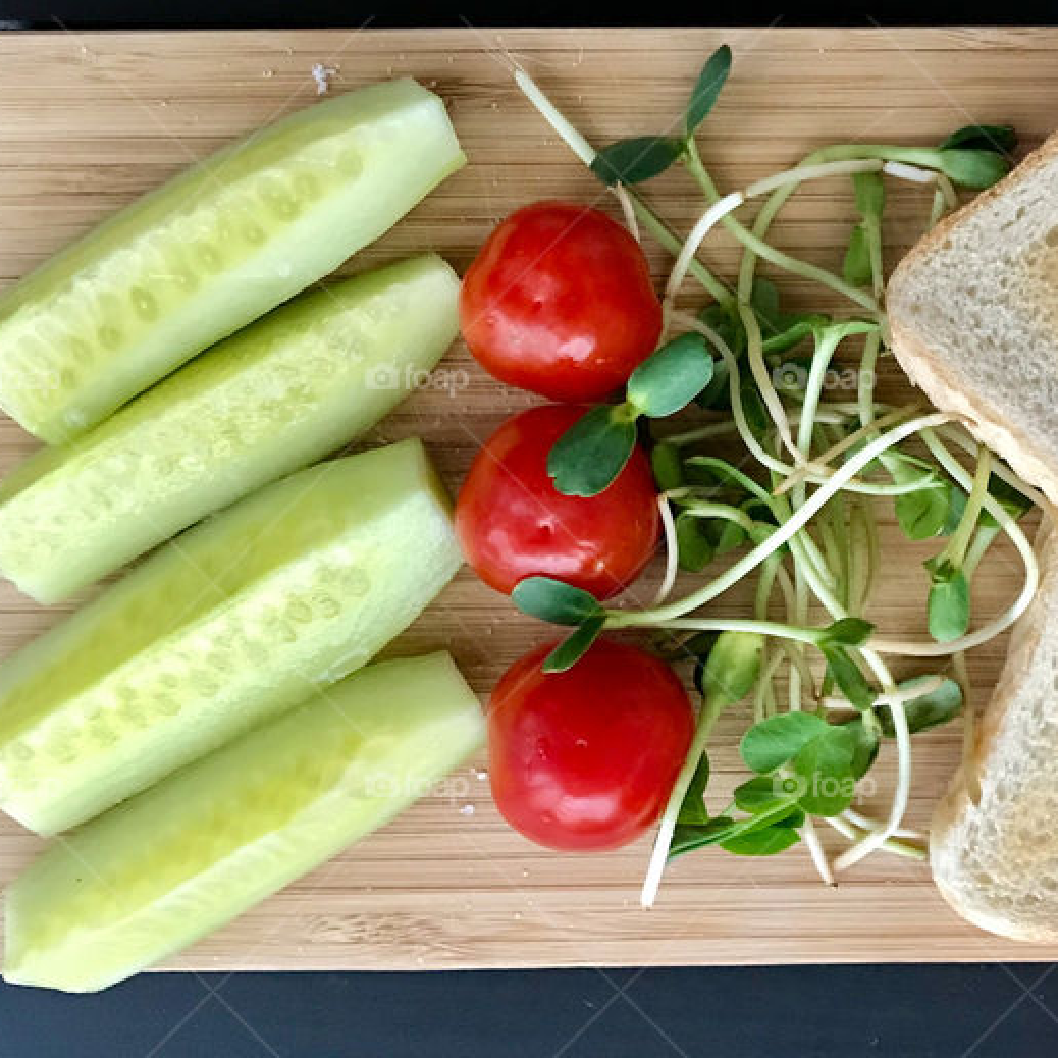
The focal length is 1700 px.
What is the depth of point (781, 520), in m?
0.317
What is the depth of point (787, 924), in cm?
34.0
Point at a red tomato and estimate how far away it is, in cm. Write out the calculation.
Position in the image: (588, 745)
Edge pixels: (506, 820), (669, 669)
Size in the image = sqrt((669 - 506)**2 + (820 - 669)**2) = 222 px
Real size ~ 4.0 cm
Distance from the camera = focal length * real size / size in the image = 1700 * 4.0 / 222 = 30.6 cm
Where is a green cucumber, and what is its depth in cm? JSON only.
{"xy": [202, 255], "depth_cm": 31.0}
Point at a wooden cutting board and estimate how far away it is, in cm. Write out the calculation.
Position in the image: (616, 88)
Edge pixels: (531, 957), (543, 39)
Size in the image = sqrt((543 - 531)**2 + (957 - 39)**2) = 918 px
Real size ~ 17.9 cm
Distance from the camera = focal length * real size / size in the image = 1700 * 17.9 / 918 = 33.1 cm
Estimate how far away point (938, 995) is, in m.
0.358
